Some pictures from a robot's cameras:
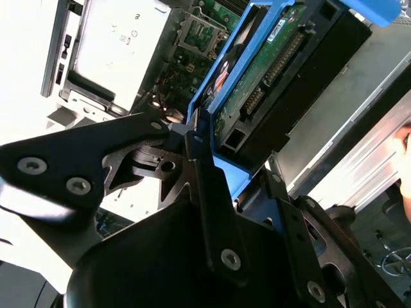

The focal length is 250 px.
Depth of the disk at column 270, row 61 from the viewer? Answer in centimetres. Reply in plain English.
11.7 cm, roughly.
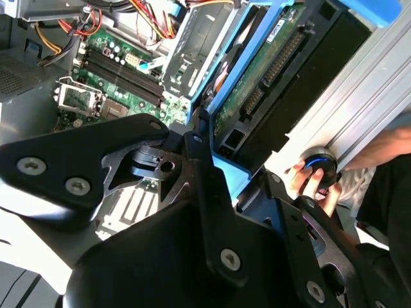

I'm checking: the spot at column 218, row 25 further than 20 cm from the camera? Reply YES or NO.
YES
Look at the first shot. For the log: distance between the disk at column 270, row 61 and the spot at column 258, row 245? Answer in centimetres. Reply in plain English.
Close to 8.1 cm.
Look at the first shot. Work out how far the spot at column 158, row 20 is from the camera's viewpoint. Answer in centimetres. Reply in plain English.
The camera is 26.3 cm from the spot at column 158, row 20.
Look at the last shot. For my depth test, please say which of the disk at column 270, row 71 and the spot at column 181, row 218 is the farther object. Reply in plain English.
The disk at column 270, row 71, I'd say.
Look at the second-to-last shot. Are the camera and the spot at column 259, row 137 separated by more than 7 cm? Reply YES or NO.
YES
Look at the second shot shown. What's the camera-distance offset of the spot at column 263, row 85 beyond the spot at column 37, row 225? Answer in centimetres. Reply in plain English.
About 5.4 cm.
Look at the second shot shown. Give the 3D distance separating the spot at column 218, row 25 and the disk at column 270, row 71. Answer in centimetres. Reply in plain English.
About 30.4 cm.
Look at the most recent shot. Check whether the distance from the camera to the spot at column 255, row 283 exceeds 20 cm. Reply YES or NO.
NO
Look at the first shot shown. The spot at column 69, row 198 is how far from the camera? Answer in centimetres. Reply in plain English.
Around 6.5 cm.
